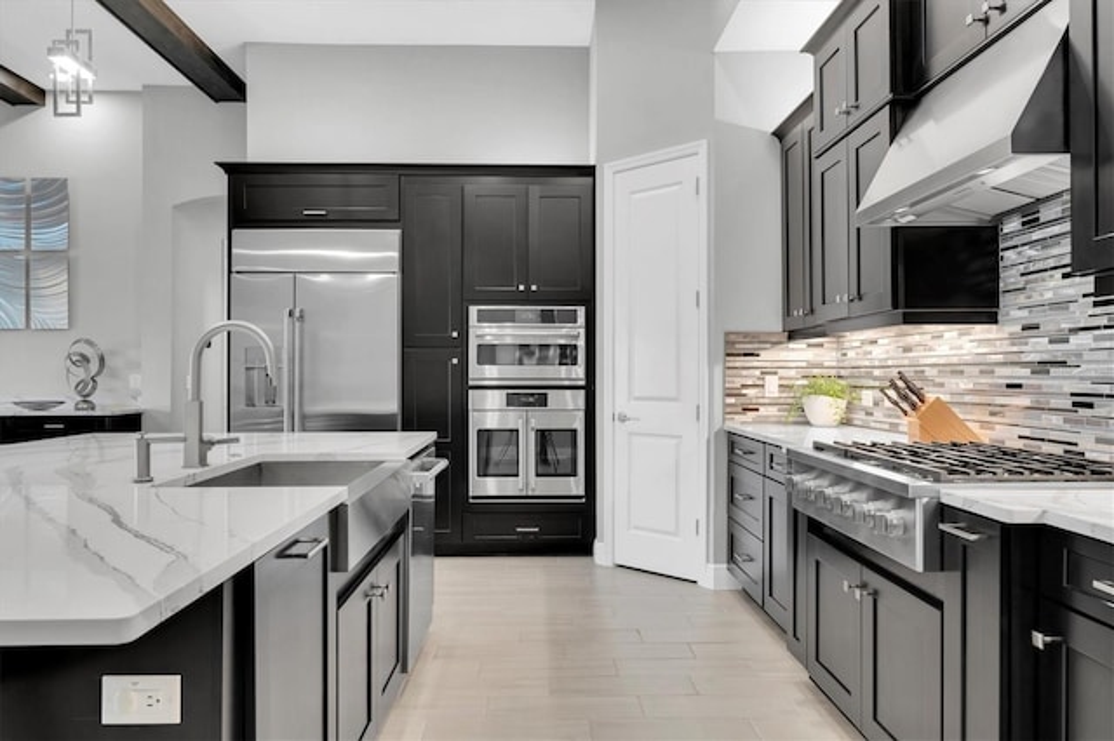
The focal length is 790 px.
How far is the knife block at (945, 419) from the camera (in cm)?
295.7
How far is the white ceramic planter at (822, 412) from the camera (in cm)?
418.4
